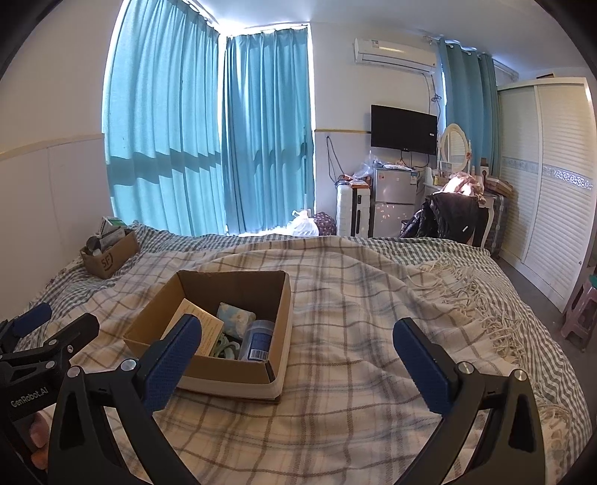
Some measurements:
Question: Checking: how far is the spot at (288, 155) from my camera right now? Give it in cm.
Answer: 228.1 cm

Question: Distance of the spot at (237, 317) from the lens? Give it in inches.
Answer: 14.8 in

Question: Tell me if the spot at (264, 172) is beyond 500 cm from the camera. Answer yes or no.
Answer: No

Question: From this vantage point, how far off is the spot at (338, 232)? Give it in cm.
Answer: 208.8 cm

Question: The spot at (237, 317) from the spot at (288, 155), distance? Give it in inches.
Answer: 87.0 in

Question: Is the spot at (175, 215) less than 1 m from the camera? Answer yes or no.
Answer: No

